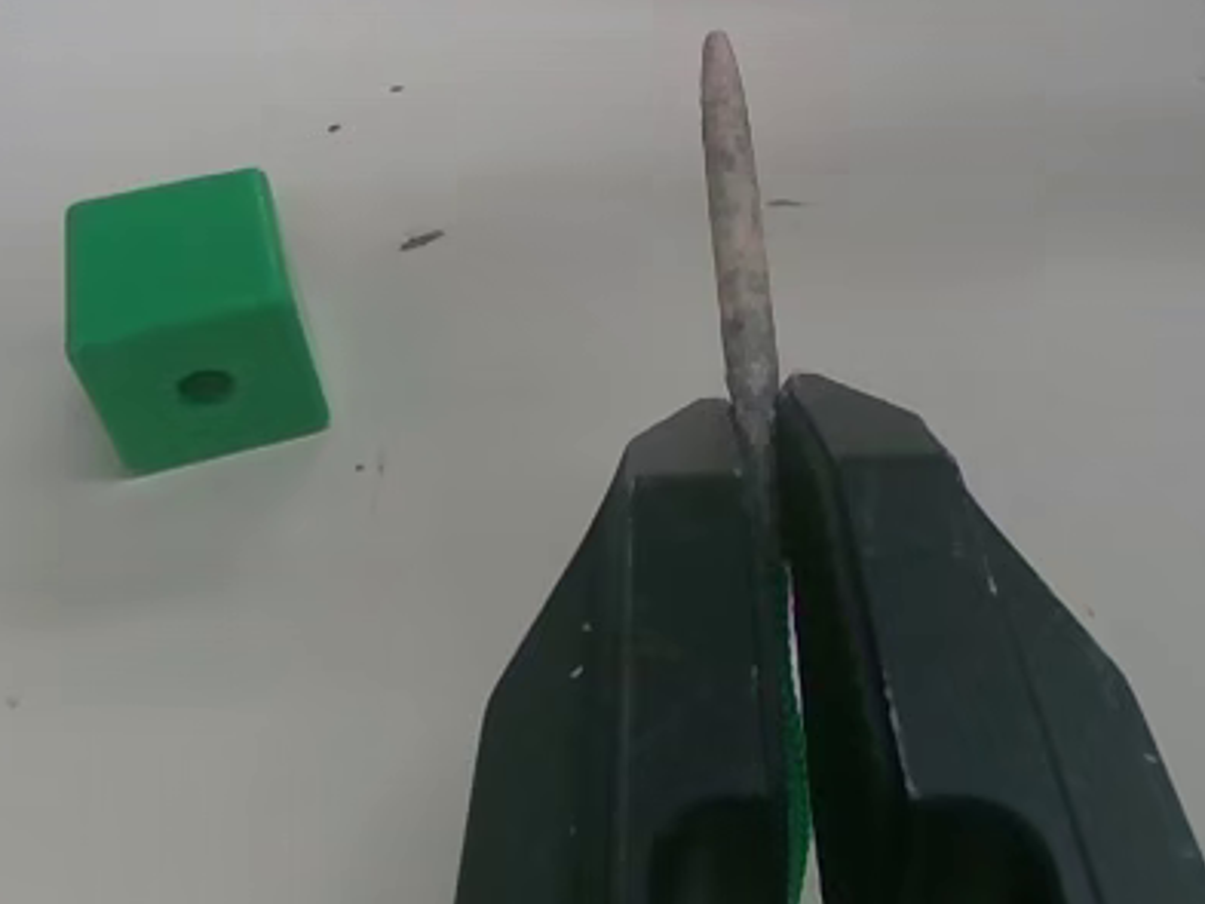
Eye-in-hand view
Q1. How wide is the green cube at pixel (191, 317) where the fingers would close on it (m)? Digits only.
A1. 0.029

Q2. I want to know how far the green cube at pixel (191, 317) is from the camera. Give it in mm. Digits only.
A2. 155

